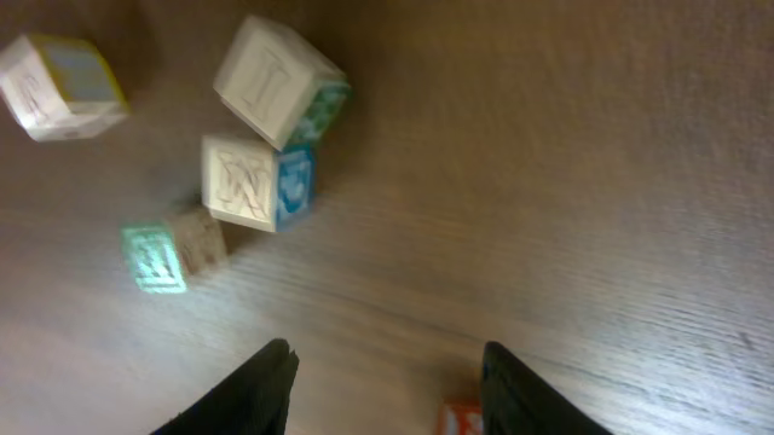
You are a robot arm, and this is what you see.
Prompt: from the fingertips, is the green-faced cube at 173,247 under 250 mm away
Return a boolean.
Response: True

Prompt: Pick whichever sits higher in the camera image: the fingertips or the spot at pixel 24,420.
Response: The fingertips

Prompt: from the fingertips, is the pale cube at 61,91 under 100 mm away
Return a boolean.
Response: False

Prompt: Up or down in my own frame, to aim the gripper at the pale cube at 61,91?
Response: Up

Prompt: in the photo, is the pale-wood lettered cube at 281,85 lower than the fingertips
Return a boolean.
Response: False

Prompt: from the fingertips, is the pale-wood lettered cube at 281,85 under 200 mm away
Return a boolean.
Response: True

